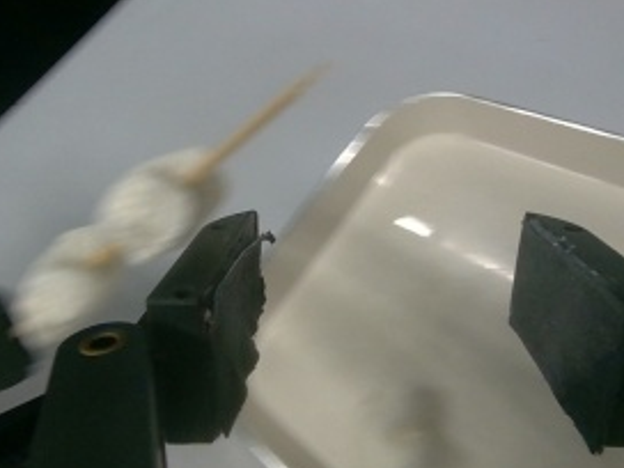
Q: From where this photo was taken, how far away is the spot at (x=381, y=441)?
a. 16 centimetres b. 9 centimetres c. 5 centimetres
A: a. 16 centimetres
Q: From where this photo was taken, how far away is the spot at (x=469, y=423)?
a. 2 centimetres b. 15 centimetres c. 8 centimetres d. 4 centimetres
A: b. 15 centimetres
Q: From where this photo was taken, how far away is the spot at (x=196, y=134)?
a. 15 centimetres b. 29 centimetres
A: b. 29 centimetres
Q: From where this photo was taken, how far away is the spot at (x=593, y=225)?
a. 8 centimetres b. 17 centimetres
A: b. 17 centimetres
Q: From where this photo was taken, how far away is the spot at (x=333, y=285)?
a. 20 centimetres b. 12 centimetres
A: a. 20 centimetres
